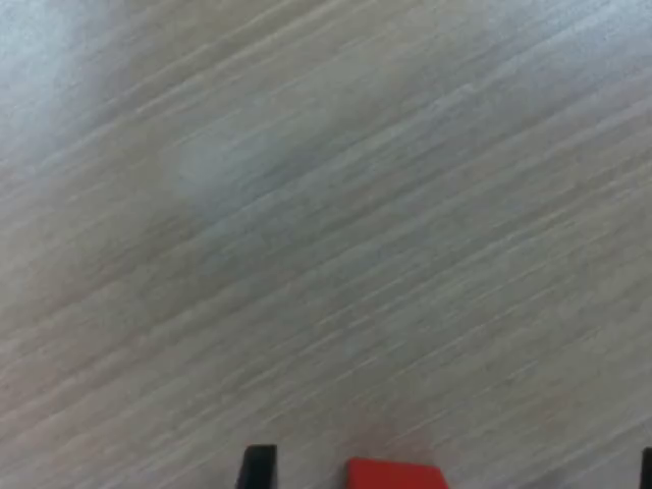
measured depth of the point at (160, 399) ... 172 mm
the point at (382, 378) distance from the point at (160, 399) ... 61 mm
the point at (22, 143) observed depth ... 168 mm
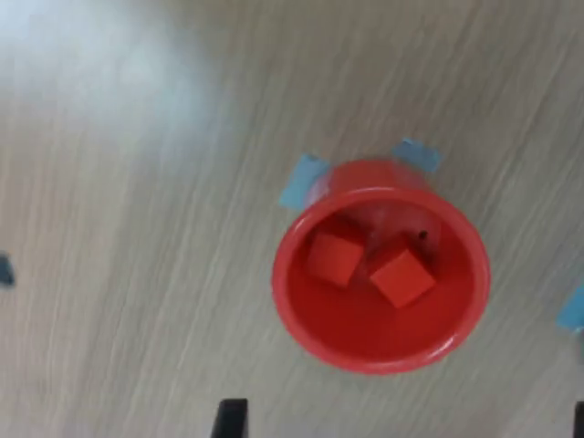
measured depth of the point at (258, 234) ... 322 mm
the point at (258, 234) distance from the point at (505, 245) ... 139 mm
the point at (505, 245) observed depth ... 315 mm
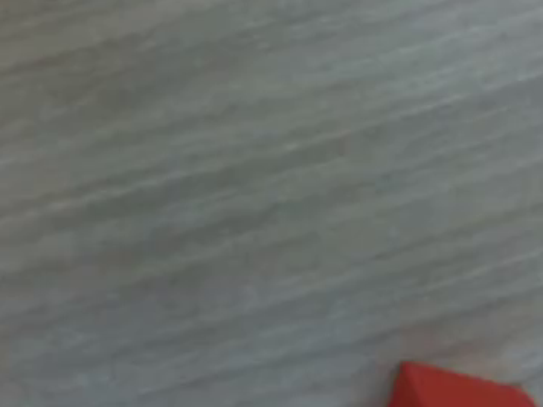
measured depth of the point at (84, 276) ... 173 mm
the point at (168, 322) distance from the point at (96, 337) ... 14 mm
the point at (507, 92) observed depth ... 169 mm
